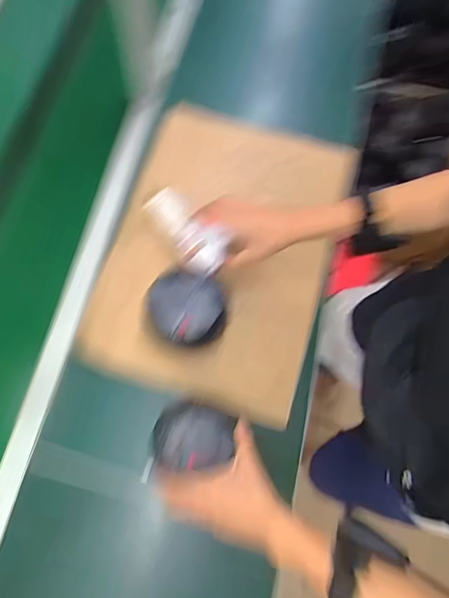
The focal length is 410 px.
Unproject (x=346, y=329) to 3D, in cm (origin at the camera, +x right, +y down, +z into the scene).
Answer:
(19.5, 4.6, 70.0)

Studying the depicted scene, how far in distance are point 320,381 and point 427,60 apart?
3.929ft

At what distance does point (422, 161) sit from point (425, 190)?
86.8 centimetres

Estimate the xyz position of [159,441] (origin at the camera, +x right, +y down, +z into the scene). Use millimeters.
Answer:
(-93, 194, 572)

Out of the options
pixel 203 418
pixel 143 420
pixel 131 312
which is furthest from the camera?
pixel 131 312

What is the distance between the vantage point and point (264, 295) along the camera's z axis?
2.277ft

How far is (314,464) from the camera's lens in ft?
2.633

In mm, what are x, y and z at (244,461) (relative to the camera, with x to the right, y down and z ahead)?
(22, 203, 540)

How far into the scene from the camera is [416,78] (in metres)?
1.412

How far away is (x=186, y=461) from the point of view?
0.565 m

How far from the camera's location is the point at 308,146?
30.98 inches

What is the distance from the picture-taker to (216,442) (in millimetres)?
578

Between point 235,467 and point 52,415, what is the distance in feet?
0.961

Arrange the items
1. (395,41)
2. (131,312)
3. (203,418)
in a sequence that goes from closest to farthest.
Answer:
(203,418), (131,312), (395,41)

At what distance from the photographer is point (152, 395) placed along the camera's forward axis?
67.7 centimetres

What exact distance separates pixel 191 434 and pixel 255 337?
0.677ft

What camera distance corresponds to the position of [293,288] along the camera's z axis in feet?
2.270

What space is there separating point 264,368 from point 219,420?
0.154 meters

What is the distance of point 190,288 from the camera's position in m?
0.614

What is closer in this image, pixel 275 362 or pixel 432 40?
pixel 275 362

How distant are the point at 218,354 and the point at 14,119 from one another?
70.2cm

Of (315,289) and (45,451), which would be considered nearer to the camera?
(45,451)

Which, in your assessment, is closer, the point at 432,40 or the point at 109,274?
the point at 109,274
